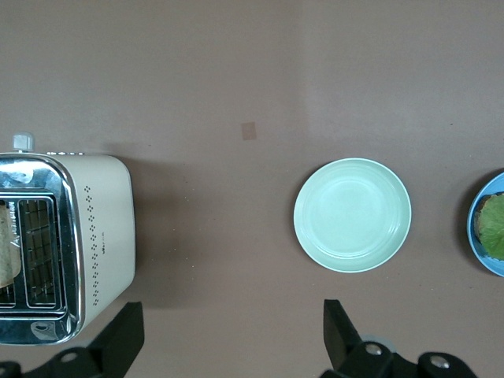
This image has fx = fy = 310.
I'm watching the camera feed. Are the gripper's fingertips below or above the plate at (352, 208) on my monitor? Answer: The gripper's fingertips appear below the plate at (352, 208) in the image.
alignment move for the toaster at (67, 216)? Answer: The offset is 0.218 m to the left and 0.014 m up.
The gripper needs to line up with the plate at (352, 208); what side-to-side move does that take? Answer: 0.181 m to the right to line up with the plate at (352, 208).
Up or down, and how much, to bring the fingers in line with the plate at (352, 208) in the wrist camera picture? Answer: Estimate: 0.002 m up.
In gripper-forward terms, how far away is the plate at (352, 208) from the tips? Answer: Roughly 0.371 m.
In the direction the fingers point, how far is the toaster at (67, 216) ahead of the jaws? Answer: About 0.207 m, forward only.
